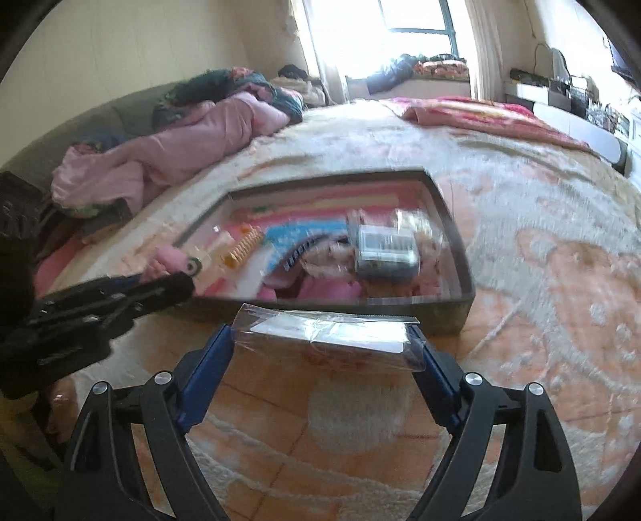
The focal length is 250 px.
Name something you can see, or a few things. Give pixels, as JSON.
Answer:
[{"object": "clear plastic packet", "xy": [329, 333]}]

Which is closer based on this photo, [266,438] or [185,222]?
[266,438]

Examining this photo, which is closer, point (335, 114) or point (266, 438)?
point (266, 438)

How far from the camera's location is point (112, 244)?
0.449m

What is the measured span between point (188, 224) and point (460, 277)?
436 mm

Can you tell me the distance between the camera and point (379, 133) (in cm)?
58.2

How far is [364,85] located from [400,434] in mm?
2912

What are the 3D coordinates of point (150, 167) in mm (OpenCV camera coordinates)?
(-540, -311, 617)

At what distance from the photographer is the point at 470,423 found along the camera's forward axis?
4.8 cm

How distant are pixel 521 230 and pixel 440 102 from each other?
4.056ft

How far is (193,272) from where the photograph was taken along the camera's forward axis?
14.3cm

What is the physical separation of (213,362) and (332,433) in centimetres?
7.9

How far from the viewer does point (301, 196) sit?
34.9cm

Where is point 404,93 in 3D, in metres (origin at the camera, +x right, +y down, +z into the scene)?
(0.921, -1.816, 2.044)

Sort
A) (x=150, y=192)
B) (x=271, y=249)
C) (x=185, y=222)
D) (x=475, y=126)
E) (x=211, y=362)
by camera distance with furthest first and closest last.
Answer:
(x=150, y=192), (x=475, y=126), (x=185, y=222), (x=271, y=249), (x=211, y=362)

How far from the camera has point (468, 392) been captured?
0.202ft

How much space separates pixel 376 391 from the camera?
0.129 meters

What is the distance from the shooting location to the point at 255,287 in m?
0.206
